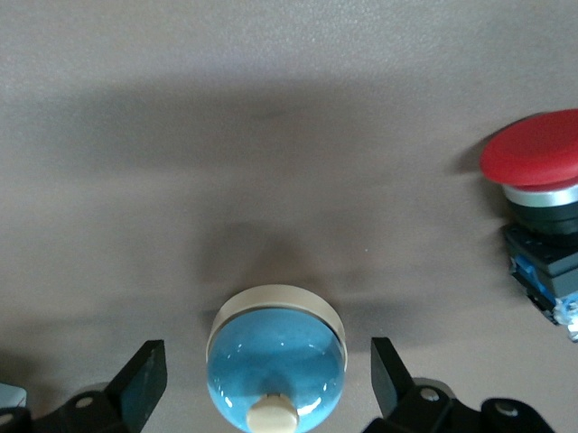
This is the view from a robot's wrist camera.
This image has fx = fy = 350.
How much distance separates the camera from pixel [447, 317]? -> 16 centimeters.
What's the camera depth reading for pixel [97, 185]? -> 14 centimeters.
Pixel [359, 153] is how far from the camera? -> 13 centimeters.
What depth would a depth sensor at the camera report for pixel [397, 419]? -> 9 centimeters.
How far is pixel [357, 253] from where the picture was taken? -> 15 centimeters.
